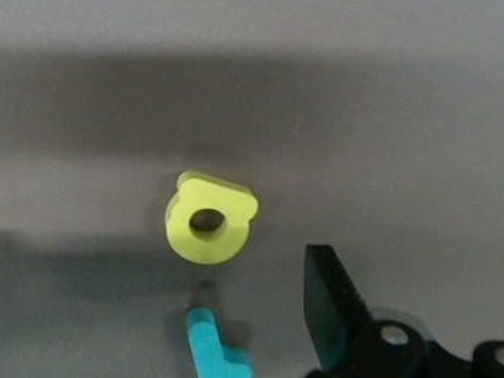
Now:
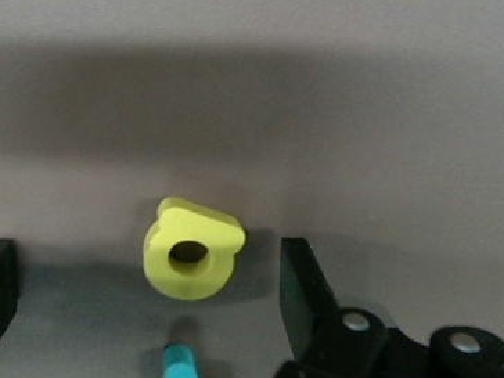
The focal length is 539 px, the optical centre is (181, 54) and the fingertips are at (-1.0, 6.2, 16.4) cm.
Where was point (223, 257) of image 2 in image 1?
[239, 223]
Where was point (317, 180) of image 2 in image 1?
[329, 168]
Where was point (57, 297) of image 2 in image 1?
[77, 269]
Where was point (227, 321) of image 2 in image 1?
[245, 283]
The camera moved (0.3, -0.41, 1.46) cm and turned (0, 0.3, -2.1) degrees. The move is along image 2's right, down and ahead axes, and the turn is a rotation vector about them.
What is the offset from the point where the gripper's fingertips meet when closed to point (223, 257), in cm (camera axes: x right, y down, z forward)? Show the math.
Match in image 1: (239, 223)
Lens distortion: small
With the camera's turn undone = (239, 223) rotated by (0, -0.3, 2.1) degrees = (230, 225)
Disparity in y = 225 - 257 = -32 px
Pixels from centre = 225 - 54 = 171 px
Depth = (focal length * move down - pixels from centre * move ahead) / disparity = (539 * (-0.41) - 171 * 1.46) / (-32) = (-220.99 - 249.66) / (-32) = -470.65 / (-32) = 14.7 cm
Right of the camera = (x - centre x) * depth / focal length = (223 - 181) * 14.7 / 539 = 1.1 cm
Down from the camera = (y - centre y) * depth / focal length = (257 - 54) * 14.7 / 539 = 5.5 cm
From the fingertips = (right, down, depth) - fingertips = (1.1, 5.5, 14.7) - (-1.0, 6.2, 16.4) = (2.1, -0.7, -1.7) cm
Between the fingers? maybe
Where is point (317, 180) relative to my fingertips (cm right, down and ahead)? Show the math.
Match in image 1: (329, 168)
Lens distortion: small
With the camera's turn undone = (329, 168) rotated by (0, -0.3, 2.1) degrees = (322, 173)
Disparity in y = 173 - 180 = -7 px, too small to triangulate
Estimated depth ~ 15.2 cm
Right of the camera = (x - centre x) * depth / focal length = (317 - 181) * 15.2 / 539 = 3.8 cm
Down from the camera = (y - centre y) * depth / focal length = (180 - 54) * 15.2 / 539 = 3.6 cm
From the fingertips = (right, down, depth) - fingertips = (3.8, 3.6, 15.2) - (-1.0, 6.2, 16.4) = (4.8, -2.6, -1.2) cm
Between the fingers? no
